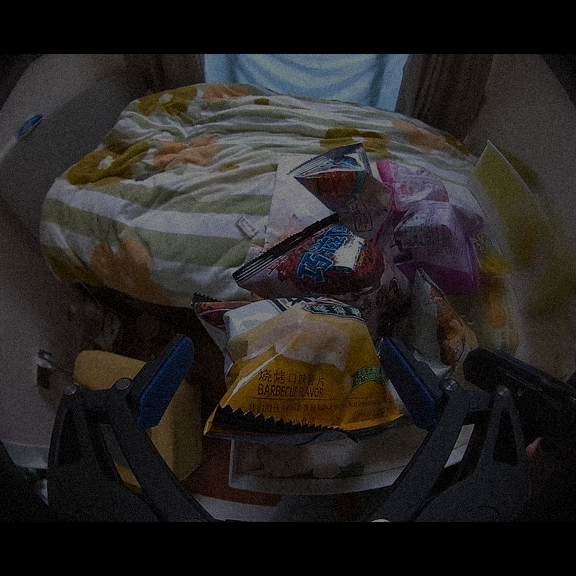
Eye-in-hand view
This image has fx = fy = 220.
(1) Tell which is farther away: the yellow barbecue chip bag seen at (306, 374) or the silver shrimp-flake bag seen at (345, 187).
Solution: the silver shrimp-flake bag
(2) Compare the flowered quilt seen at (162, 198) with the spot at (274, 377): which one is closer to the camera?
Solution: the spot at (274, 377)
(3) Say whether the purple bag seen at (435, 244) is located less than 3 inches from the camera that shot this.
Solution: no
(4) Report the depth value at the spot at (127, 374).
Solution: 16.6 inches
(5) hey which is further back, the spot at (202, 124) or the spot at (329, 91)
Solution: the spot at (329, 91)
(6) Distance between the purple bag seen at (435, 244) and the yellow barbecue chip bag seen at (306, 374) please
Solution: 6.0 inches
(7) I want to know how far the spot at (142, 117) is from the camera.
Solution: 23.2 inches
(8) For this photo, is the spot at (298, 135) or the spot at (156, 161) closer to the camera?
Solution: the spot at (156, 161)
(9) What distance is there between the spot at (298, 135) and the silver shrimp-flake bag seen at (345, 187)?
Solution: 25.9 inches
